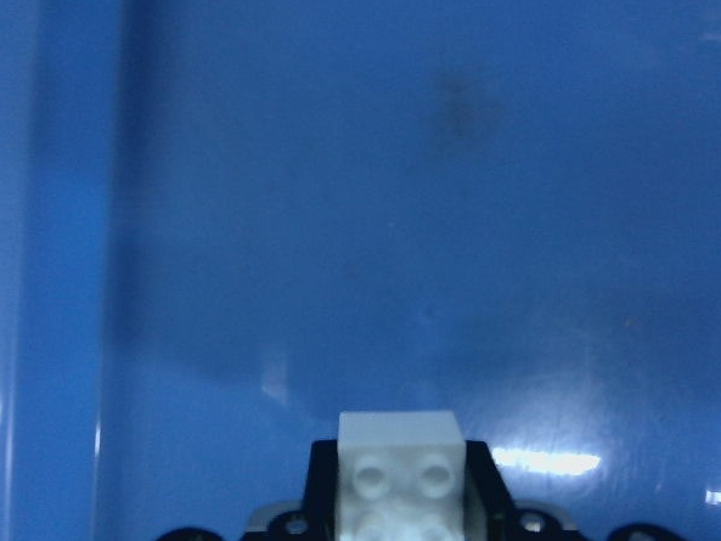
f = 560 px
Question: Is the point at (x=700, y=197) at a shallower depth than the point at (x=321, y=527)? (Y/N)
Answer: N

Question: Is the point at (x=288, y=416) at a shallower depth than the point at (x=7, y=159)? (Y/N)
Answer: N

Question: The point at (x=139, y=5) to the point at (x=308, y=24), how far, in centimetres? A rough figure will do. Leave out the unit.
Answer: 5

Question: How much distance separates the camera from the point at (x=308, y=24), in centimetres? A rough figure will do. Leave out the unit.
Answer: 18

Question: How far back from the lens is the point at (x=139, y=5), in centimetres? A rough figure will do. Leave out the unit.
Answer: 18

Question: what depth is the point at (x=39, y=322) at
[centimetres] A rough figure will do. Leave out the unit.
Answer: 17

